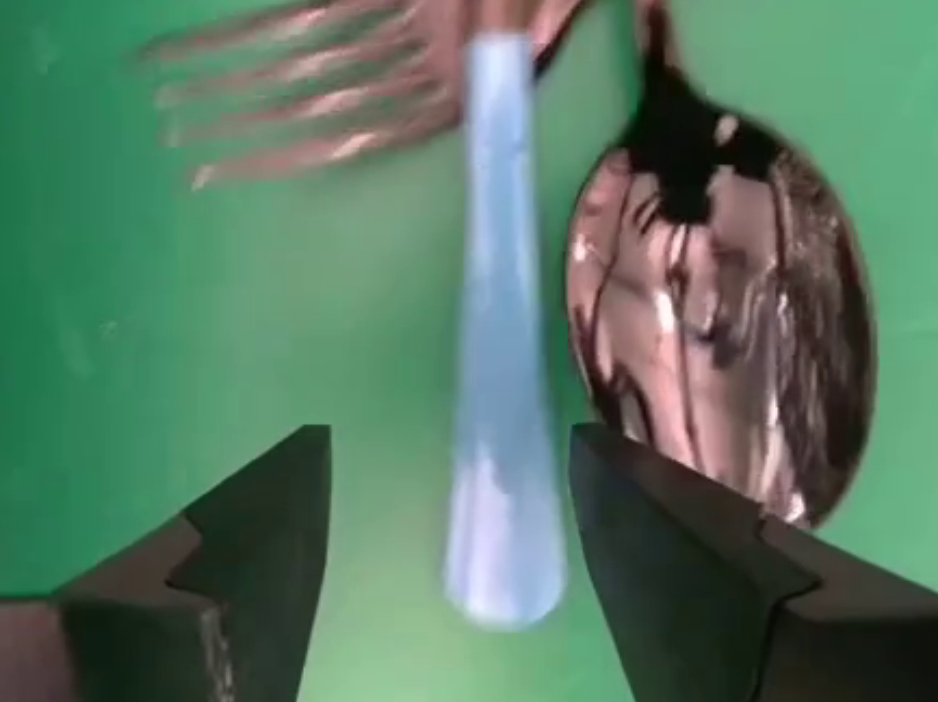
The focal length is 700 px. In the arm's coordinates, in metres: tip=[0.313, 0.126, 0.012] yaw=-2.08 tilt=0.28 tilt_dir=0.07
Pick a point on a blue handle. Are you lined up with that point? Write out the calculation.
Blue handle: pixel (507, 570)
Where the gripper would land: (469, 440)
Gap right in the picture ≈ 0.006 m
Gap up in the picture ≈ -0.024 m
Picture right, in the arm's axes = (cos(yaw), sin(yaw)) = (cos(-2.08), sin(-2.08)) = (-0.487, -0.873)
Picture up, in the arm's axes = (-sin(yaw), cos(yaw)) = (0.873, -0.487)
Move = gap right × picture right + gap up × picture up = 0.006 × (-0.487, -0.873) + (-0.024) × (0.873, -0.487) = (-0.024, 0.006) m
New position = tip + move = (0.313, 0.126) + (-0.024, 0.006) = (0.289, 0.132) m
Distance to move = √((-0.024)² + 0.006²) = 0.025 m
Lined up (within 0.02 m)? 0.025 ≥ 0.02, so no
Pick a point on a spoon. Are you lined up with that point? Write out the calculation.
Spoon: pixel (720, 295)
Where the gripper would land: (469, 440)
Gap right in the picture ≈ 0.036 m
Gap up in the picture ≈ 0.025 m
Picture right, in the arm's axes = (cos(yaw), sin(yaw)) = (cos(-2.08), sin(-2.08)) = (-0.487, -0.873)
Picture up, in the arm's axes = (-sin(yaw), cos(yaw)) = (0.873, -0.487)
Move = gap right × picture right + gap up × picture up = 0.036 × (-0.487, -0.873) + 0.025 × (0.873, -0.487) = (0.004, -0.044) m
New position = tip + move = (0.313, 0.126) + (0.004, -0.044) = (0.317, 0.082) m
Distance to move = √(0.004² + (-0.044)²) = 0.044 m
Lined up (within 0.02 m)? 0.044 ≥ 0.02, so no
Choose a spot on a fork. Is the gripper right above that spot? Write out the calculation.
Fork: pixel (378, 76)
Where the gripper would land: (469, 440)
Gap right in the picture ≈ -0.015 m
Gap up in the picture ≈ 0.060 m
Picture right, in the arm's axes = (cos(yaw), sin(yaw)) = (cos(-2.08), sin(-2.08)) = (-0.487, -0.873)
Picture up, in the arm's axes = (-sin(yaw), cos(yaw)) = (0.873, -0.487)
Move = gap right × picture right + gap up × picture up = -0.015 × (-0.487, -0.873) + 0.060 × (0.873, -0.487) = (0.060, -0.016) m
New position = tip + move = (0.313, 0.126) + (0.060, -0.016) = (0.373, 0.110) m
Distance to move = √(0.060² + (-0.016)²) = 0.062 m
Lined up (within 0.02 m)? 0.062 ≥ 0.02, so no
